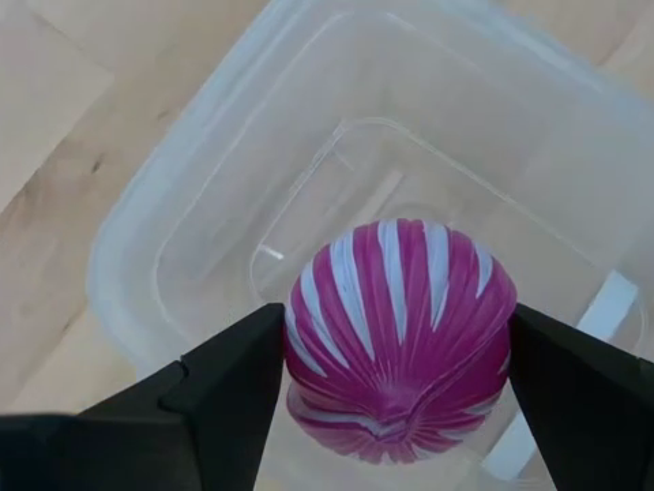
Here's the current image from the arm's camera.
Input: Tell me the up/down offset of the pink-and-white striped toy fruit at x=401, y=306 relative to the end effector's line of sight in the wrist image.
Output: 1.5 cm up
